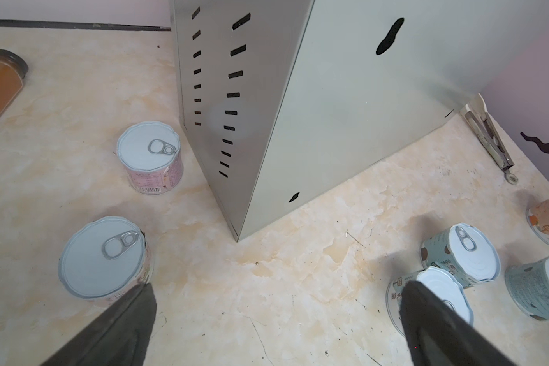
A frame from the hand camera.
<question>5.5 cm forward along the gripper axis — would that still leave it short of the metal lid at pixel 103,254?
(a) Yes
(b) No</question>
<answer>a</answer>
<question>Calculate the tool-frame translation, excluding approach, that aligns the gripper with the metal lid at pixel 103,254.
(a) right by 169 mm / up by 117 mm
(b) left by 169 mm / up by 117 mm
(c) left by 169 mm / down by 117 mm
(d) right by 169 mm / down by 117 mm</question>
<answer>c</answer>
